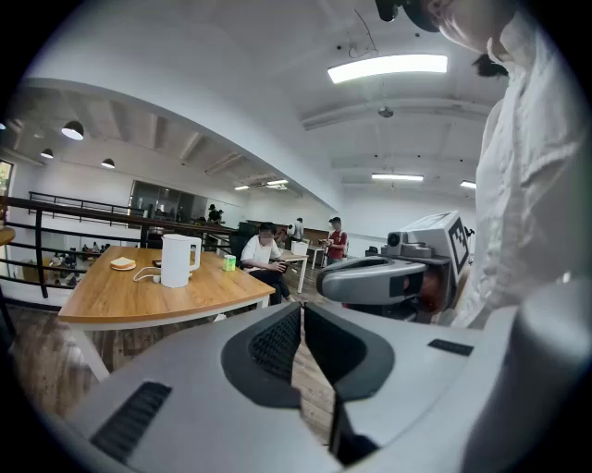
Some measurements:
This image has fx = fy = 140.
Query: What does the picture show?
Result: A fisheye view past a grey gripper shows a wooden table with a few items on it in a large white room with several people.
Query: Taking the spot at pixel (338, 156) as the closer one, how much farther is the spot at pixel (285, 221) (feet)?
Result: 8.2 feet
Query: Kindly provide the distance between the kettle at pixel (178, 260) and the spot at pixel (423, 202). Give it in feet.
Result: 18.6 feet
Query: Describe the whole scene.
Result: A grey gripper fills the foreground, with a wooden table to the left holding a white jug-like container, a small green item and a flat, light-brown item. A person in white stands close by on the right, while others sit or stand further back. The room has white walls, a sloping ceiling with bright strip lights, and a dark railing on the left.
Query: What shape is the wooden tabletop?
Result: The wooden tabletop is rectangular.
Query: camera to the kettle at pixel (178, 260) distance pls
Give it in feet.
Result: 1.8 feet
